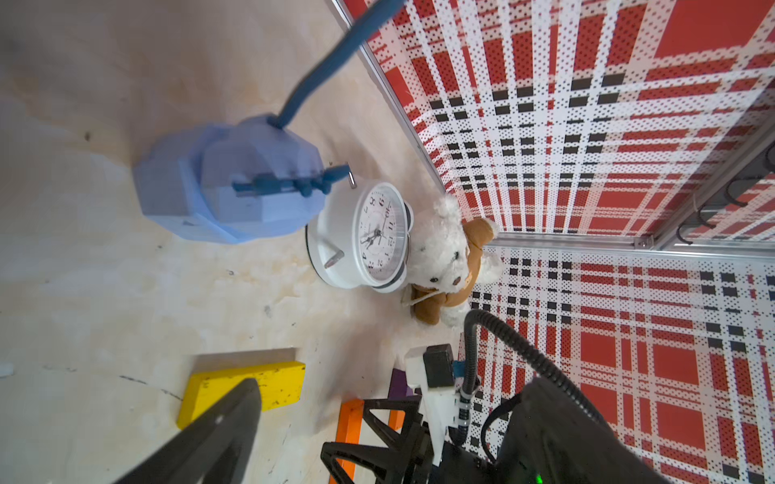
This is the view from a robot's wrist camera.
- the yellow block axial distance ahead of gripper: 8.6 centimetres
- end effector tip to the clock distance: 15.8 centimetres
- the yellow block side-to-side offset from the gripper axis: left 8.8 centimetres
